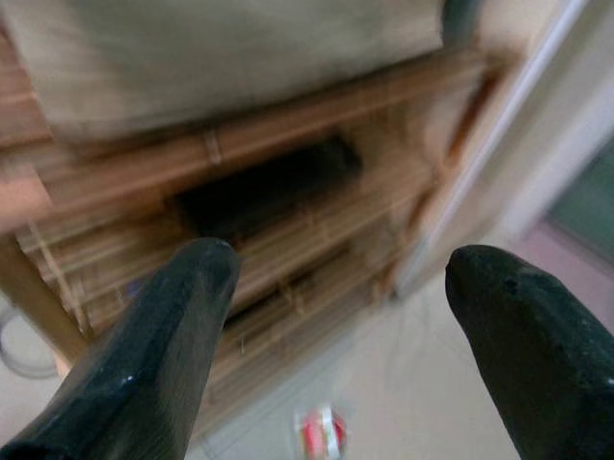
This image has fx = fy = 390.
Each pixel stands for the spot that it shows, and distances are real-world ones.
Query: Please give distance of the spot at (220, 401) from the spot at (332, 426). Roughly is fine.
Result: Approximately 23 cm
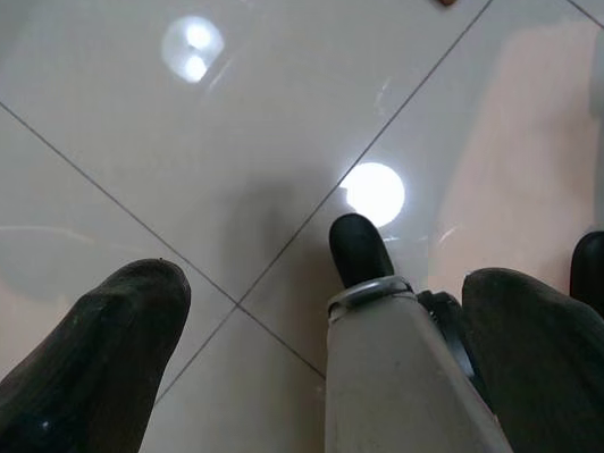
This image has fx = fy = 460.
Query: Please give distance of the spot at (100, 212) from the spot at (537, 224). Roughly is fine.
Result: Approximately 61 cm
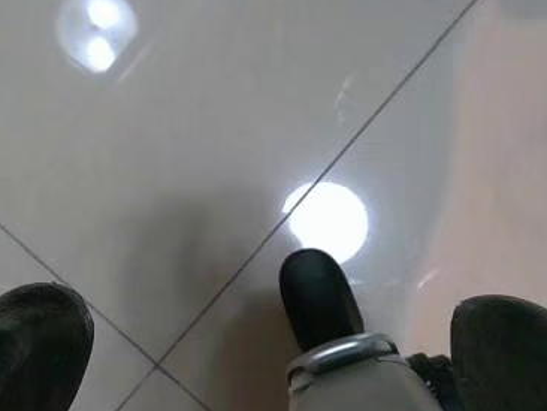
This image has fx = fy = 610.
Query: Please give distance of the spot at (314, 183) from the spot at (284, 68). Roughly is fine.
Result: Approximately 12 cm
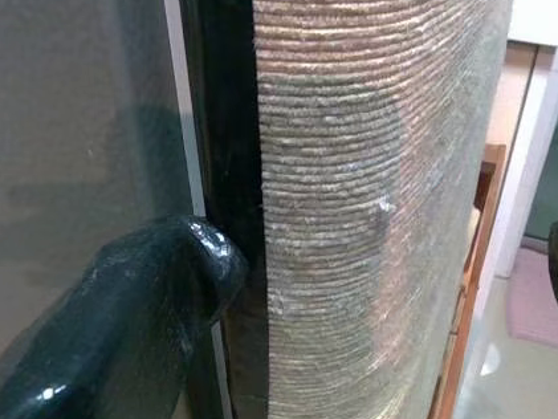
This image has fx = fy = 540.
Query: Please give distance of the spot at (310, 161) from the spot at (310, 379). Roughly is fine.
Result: Approximately 6 cm
